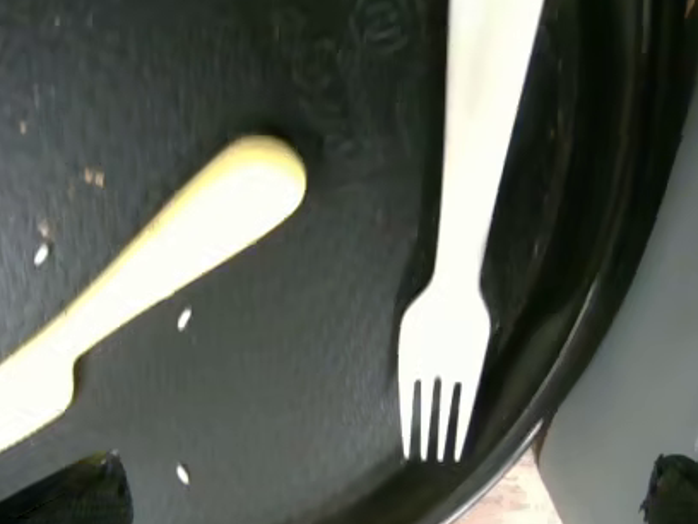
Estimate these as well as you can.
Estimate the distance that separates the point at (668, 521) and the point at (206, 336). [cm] Around 12.9 cm, point to point.
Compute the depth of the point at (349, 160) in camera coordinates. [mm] Somewhere near 146 mm.
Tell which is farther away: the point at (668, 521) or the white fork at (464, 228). The white fork at (464, 228) is the more distant one.
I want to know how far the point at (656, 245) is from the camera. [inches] It's roughly 5.4 in from the lens.
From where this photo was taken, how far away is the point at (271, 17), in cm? I'd estimate 13.4 cm.
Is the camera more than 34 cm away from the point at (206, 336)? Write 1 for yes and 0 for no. 0
